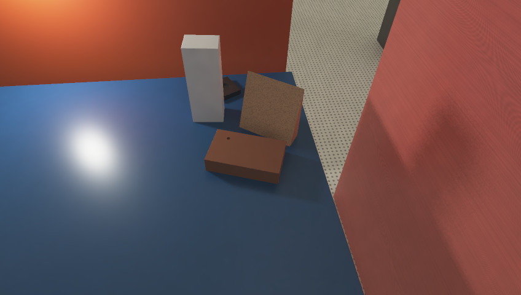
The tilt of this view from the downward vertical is 42 degrees.
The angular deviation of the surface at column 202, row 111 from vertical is 0 degrees.
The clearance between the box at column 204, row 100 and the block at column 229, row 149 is 70 millimeters.
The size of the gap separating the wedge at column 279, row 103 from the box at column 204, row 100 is 50 millimeters.
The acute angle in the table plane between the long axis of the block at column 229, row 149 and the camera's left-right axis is 12 degrees.
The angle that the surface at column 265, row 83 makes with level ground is 72 degrees.
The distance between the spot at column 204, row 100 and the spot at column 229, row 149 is 165 millimeters.
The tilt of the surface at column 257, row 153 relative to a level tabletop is 0 degrees.
